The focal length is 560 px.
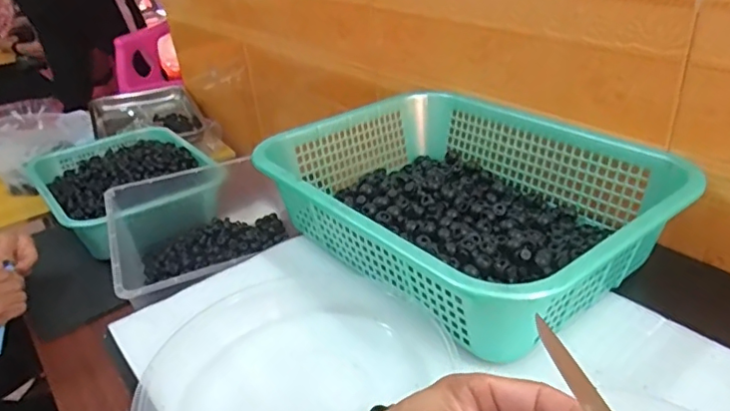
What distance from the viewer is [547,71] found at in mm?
635

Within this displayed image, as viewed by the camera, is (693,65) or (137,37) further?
(137,37)

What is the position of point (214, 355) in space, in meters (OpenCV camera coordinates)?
(-0.129, 0.129, 0.480)

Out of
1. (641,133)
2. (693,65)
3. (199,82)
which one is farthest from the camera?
(199,82)

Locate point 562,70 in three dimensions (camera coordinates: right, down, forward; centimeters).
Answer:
(21.7, -14.8, 61.0)

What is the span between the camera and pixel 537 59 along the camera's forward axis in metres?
0.642

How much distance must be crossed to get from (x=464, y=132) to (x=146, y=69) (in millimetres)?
1881

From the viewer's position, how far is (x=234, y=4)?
1.248 meters

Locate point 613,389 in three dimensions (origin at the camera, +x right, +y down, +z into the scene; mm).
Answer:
(187, 138, 418)

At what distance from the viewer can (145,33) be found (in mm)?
2203

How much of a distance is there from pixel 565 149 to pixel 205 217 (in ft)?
2.223

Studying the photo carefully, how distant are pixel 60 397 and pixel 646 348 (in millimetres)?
706

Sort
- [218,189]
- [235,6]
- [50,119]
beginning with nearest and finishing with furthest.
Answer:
[218,189] → [235,6] → [50,119]

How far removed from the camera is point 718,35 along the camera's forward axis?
0.475 metres

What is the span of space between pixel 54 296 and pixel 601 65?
0.908 m

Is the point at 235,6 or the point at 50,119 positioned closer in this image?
the point at 235,6

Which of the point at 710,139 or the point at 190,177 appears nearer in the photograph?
the point at 710,139

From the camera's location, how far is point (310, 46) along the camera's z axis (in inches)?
49.43

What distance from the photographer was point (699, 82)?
501mm

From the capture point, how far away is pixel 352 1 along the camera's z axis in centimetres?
85.6

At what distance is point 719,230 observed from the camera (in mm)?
534

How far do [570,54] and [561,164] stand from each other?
119 mm

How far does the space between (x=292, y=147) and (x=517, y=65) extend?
0.938 feet
